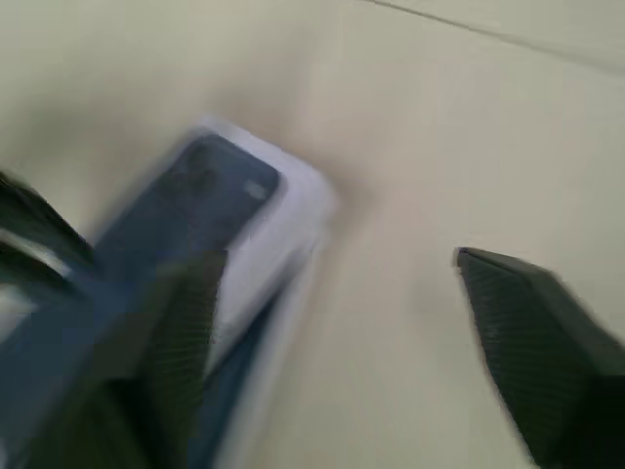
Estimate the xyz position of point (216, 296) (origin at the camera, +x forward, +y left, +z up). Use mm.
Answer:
(96, 23, -16)

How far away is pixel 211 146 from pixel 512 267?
0.142 m

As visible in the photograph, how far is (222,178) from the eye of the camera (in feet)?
0.560

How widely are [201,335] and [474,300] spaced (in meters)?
0.065

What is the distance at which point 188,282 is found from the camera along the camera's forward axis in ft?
0.249

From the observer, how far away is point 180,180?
17.6 cm

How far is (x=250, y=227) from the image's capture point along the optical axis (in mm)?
156

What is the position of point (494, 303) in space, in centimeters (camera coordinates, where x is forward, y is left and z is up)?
(8.3, -4.0, -1.5)

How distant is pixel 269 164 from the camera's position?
16.8 centimetres

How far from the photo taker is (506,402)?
80 millimetres

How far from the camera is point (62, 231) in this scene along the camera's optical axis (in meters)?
0.159

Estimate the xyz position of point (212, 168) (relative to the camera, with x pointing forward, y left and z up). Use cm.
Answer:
(17.5, 4.3, 3.0)

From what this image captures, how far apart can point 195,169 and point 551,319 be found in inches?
5.97

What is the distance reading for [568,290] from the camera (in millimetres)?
71

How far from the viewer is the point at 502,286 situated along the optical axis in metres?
0.080

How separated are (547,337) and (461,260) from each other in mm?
38
